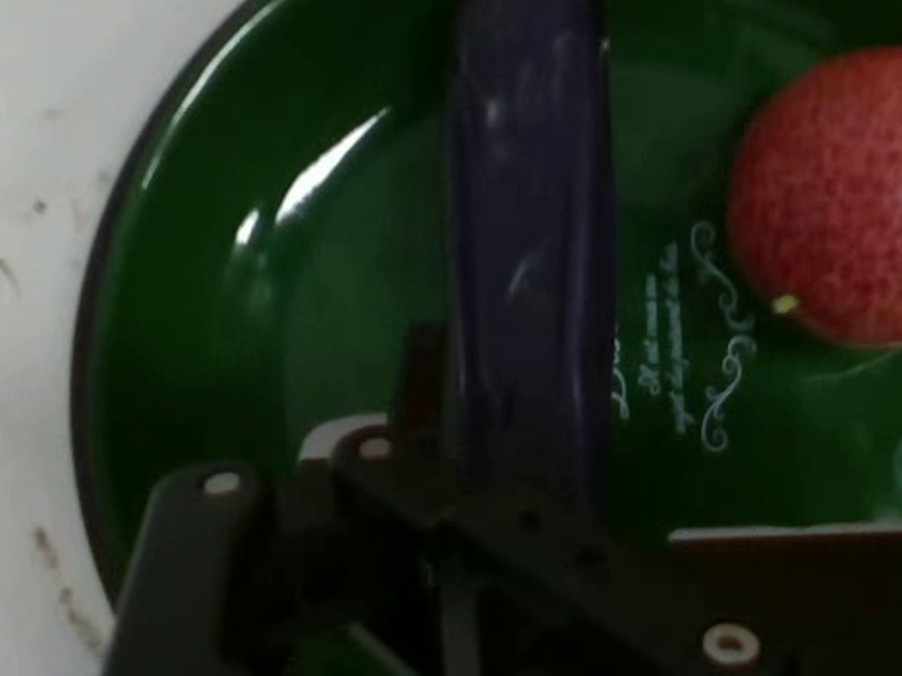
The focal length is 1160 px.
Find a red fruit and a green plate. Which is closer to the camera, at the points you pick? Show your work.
Red fruit: at (889, 188), depth ≈ 21.4 cm
Green plate: at (271, 252), depth ≈ 26.8 cm
Compare the depths: 21.4 < 26.8
Answer: red fruit
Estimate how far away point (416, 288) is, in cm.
26.7
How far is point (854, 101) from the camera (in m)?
0.223
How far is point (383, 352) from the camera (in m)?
0.263
